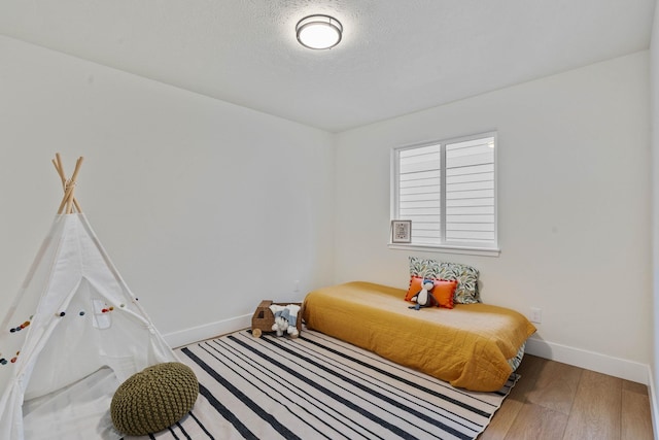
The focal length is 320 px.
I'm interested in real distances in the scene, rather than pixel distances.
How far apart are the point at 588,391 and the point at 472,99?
2.61 m

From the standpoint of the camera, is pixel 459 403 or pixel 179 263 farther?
pixel 179 263

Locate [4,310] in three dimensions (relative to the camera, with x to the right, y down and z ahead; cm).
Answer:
(-221, 62, 219)

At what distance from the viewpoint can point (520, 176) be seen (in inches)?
115

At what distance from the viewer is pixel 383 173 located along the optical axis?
398cm

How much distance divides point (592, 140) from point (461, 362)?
201 cm

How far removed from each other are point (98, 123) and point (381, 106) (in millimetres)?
2598

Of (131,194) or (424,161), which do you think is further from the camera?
(424,161)

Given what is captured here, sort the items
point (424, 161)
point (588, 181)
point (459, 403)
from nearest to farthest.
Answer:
1. point (459, 403)
2. point (588, 181)
3. point (424, 161)

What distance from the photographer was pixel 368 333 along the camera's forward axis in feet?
9.55

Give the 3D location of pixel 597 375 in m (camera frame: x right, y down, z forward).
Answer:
(2.05, 1.19, 2.47)

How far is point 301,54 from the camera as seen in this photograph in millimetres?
2373

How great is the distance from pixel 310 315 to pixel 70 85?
2.87 meters

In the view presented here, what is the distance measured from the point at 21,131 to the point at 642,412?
14.7ft

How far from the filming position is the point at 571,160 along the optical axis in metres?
2.64

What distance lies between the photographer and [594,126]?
2.54 metres

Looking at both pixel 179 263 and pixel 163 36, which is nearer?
pixel 163 36

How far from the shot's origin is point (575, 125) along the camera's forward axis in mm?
2625

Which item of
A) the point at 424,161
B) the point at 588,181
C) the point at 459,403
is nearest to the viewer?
the point at 459,403

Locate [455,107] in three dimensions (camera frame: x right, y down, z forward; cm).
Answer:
(130, -116, 333)

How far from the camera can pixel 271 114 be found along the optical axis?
374 cm

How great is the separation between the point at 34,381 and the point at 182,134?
2133mm

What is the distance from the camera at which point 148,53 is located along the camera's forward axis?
2.38m
